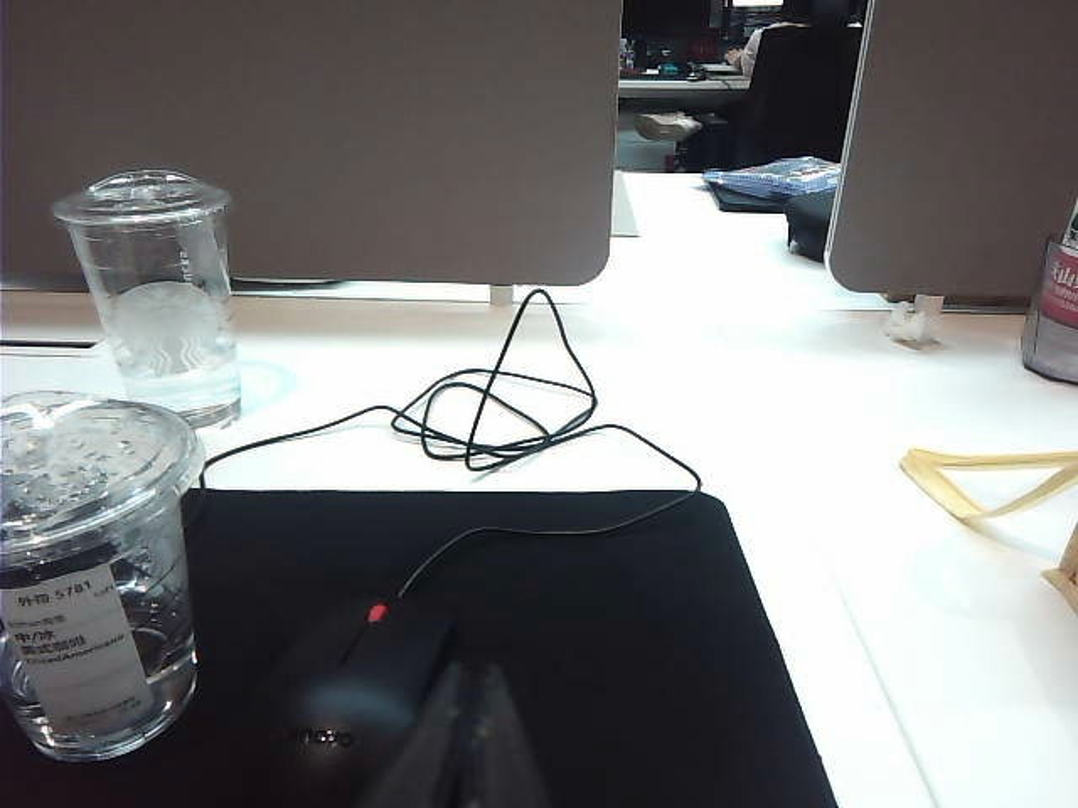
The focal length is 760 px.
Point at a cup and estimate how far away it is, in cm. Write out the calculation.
Location: (147, 228)
Edge pixels: (128, 171), (229, 421)
Size in pixels = √((229 − 128)² + (421 − 171)²) = 270 px
Physical size ≈ 16.5 cm
Depth = focal length × physical size ÷ size in pixels = 760 × 16.5 ÷ 270 = 46.4 cm
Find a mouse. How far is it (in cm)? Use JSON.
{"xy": [334, 711], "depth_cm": 25.9}
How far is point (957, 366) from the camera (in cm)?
61.1
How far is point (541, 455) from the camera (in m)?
0.478
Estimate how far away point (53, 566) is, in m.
0.229
